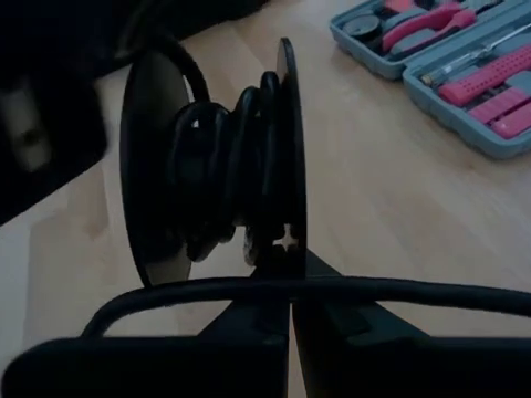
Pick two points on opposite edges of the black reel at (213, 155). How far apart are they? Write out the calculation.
Real size ~ 4.9 cm
Edge pixels: (121, 163), (303, 149)
Size in pixels = sqrt((303 - 121)**2 + (163 - 149)**2) = 183 px
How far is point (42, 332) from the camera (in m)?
0.29
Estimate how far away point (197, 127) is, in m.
0.11
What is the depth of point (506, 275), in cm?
23.0
